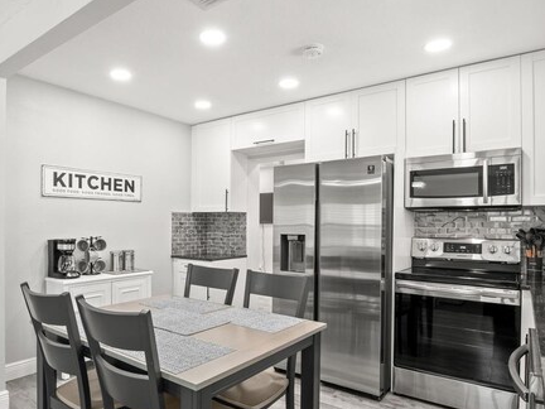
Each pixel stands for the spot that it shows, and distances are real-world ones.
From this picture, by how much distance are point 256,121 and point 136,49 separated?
176 centimetres

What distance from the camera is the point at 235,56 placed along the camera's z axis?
2920 millimetres

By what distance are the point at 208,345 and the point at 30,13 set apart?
2023 mm

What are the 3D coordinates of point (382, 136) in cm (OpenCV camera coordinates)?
(92, -56, 351)

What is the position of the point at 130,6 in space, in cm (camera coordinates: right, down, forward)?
(-80, -111, 220)

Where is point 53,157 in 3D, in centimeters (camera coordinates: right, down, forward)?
(-200, -43, 344)

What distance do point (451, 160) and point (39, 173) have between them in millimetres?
3387

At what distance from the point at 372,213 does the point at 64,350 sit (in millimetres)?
2333

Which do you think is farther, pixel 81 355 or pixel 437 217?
pixel 437 217

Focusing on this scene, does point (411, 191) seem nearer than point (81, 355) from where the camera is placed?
No

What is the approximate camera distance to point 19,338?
10.2 feet

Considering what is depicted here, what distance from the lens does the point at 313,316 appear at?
3328mm

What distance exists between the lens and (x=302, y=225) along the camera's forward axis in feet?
11.3

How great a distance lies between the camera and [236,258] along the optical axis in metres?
4.62

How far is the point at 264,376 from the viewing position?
205cm

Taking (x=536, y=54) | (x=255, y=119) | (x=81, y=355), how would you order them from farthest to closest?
(x=255, y=119) → (x=536, y=54) → (x=81, y=355)

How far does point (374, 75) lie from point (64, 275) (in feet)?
10.0

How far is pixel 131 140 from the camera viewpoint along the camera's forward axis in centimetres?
417

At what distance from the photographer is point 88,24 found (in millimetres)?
1966

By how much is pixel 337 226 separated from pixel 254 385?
5.41ft

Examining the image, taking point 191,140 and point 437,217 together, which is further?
point 191,140

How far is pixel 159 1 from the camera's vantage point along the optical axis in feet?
7.08

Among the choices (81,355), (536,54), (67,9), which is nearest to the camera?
(81,355)
